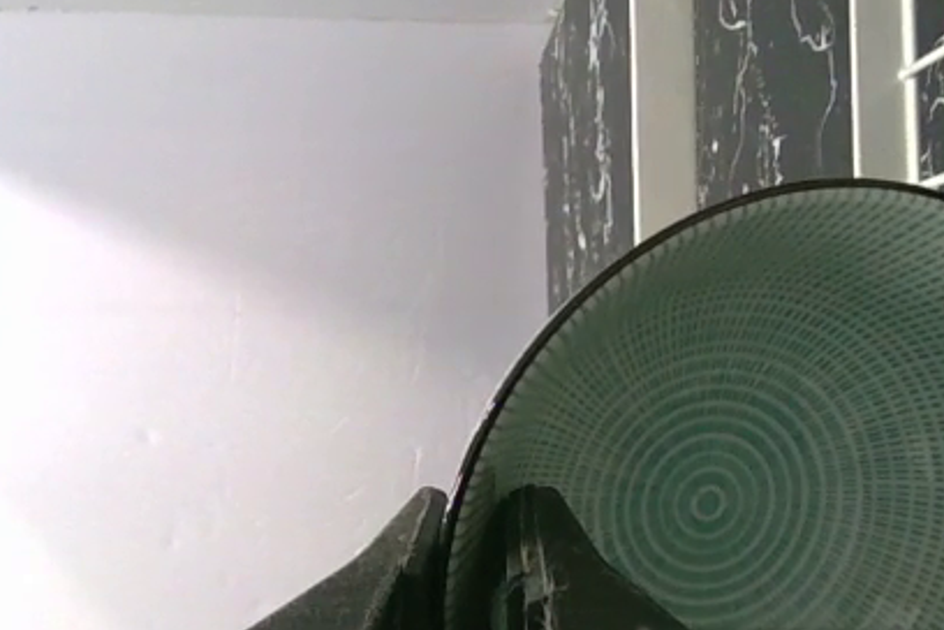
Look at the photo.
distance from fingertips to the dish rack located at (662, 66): 108 mm
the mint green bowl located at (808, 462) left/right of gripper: right
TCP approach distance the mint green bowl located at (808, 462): 15 mm
